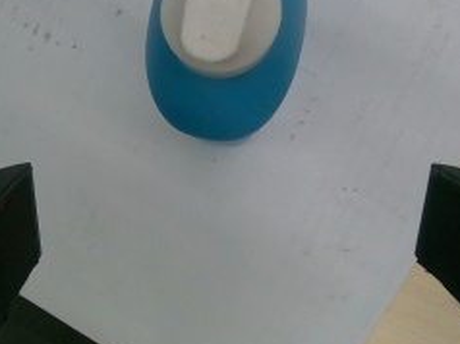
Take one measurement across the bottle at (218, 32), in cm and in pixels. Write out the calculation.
Actual span: about 5.2 cm
Endpoints: (147, 32), (304, 32)
Span in pixels = 304 - 147 = 157 px
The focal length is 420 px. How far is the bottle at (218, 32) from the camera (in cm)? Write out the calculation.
Depth = focal length * actual span / span in pixels = 420 * 5.2 / 157 = 13.9 cm
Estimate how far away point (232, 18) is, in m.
0.104
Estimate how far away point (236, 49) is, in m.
0.105
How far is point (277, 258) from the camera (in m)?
0.300
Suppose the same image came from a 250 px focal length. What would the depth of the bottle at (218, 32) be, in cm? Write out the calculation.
Depth = focal length * actual span / span in pixels = 250 * 5.2 / 157 = 8.3 cm
